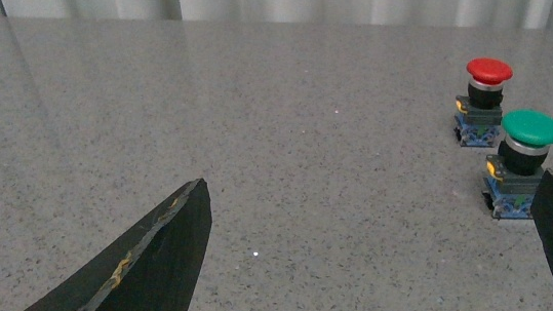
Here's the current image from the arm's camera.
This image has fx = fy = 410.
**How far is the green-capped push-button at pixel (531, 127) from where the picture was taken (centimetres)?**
27.2 centimetres

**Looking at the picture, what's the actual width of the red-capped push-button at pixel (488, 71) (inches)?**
1.5 inches

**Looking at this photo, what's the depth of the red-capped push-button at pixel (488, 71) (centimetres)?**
34.6 centimetres

